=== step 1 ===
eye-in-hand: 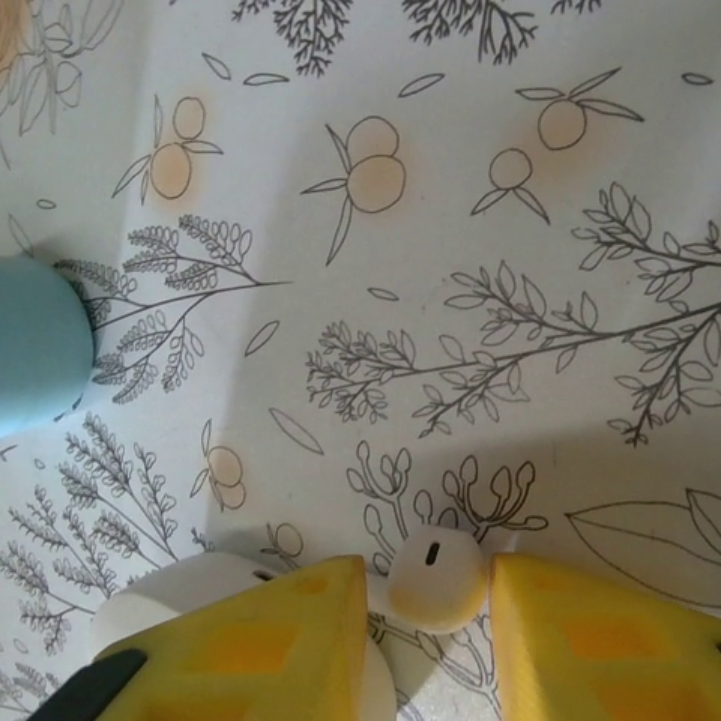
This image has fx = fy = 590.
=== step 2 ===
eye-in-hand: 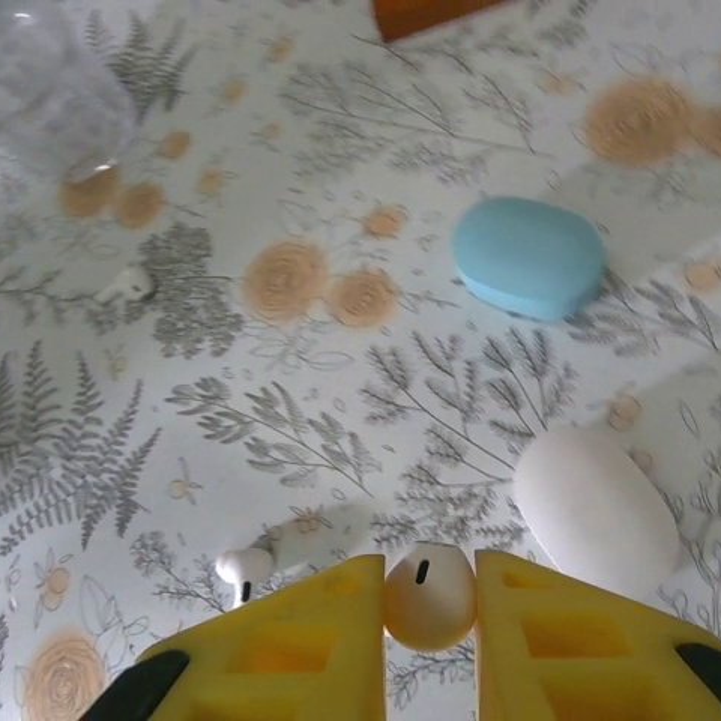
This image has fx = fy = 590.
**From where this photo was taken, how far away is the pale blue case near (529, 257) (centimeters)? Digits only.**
21.8

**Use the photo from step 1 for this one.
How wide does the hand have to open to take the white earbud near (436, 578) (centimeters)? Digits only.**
1.5

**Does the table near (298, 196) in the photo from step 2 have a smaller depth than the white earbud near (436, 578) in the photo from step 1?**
no

